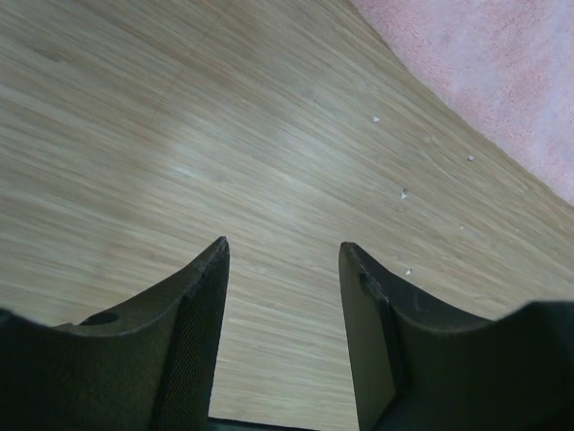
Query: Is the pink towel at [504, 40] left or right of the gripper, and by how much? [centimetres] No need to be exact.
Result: 13cm right
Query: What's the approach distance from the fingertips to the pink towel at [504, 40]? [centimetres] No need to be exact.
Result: about 13cm
